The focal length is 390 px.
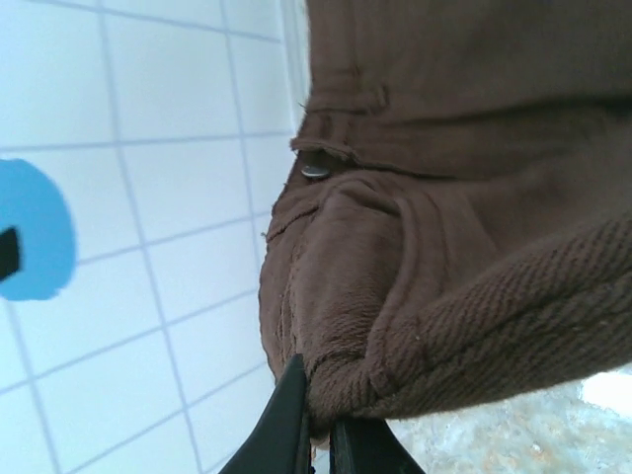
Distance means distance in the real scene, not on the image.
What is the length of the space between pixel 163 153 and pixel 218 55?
97 mm

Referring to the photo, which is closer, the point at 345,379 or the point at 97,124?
the point at 345,379

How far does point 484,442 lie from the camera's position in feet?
0.868

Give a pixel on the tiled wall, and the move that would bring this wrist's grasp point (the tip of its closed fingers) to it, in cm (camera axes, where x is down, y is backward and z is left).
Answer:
(147, 149), offset (-9.8, -18.1, 12.2)

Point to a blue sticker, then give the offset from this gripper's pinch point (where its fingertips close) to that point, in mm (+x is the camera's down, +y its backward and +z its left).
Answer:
[36, 233], offset (-37, -134, 169)

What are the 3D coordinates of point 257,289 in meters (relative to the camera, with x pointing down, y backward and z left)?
(0.045, -0.353, 0.052)

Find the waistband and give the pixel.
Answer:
(394, 158)

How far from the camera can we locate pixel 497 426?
25.5 cm

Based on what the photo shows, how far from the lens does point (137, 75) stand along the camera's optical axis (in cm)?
26.8

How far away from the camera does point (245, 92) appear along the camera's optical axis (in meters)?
0.335

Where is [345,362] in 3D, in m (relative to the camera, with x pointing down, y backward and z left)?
(0.026, -0.083, -0.006)

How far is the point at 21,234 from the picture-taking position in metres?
0.224

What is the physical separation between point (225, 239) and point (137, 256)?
74 millimetres

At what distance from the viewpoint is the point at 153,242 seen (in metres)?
0.282

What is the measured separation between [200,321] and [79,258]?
0.341ft

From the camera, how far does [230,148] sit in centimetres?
32.7

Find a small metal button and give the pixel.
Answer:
(316,168)

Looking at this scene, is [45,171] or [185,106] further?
[185,106]

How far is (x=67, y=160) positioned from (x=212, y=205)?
0.107 meters

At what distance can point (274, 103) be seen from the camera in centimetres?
35.8

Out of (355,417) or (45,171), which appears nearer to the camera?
(355,417)
